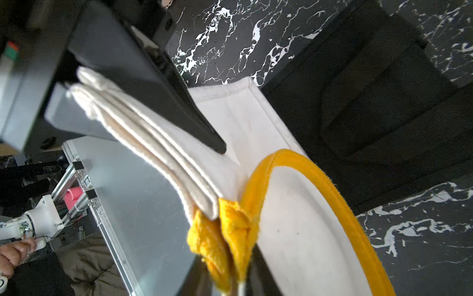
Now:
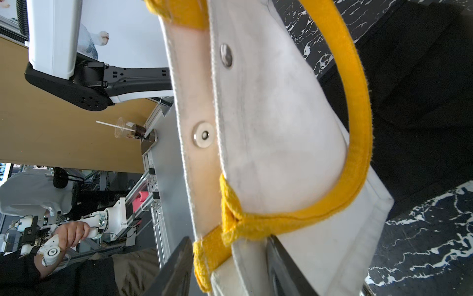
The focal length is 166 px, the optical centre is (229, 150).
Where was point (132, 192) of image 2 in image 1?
[59, 187]
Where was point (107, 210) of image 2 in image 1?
[28, 214]
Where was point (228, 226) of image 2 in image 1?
moved
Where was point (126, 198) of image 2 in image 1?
[52, 195]
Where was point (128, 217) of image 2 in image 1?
[62, 217]
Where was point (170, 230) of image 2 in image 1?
[118, 229]
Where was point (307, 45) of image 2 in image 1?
[257, 25]
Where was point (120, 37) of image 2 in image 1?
out of view
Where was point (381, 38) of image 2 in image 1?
[336, 41]
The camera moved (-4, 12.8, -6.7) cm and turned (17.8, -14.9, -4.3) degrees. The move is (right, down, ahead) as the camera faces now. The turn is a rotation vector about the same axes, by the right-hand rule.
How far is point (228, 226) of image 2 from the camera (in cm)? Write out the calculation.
In image 1: it moved, so can't triangulate
Estimated depth ≈ 7.6 cm
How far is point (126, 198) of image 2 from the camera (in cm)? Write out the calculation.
In image 1: (52, 195)
Lens distortion: small
Corrected for the turn = (52, 195) rotated by (-17.8, 14.9, 4.3) degrees = (108, 229)
Disparity in y = 229 - 198 = 31 px
Pixels from centre = 229 - 150 = 79 px
Depth = (focal length * move down - pixels from centre * move ahead) / disparity = (166 * 12.8 - 79 * (-6.7)) / 31 = (2124.8 - (-529.3)) / 31 = 2654.1 / 31 = 85.6 cm
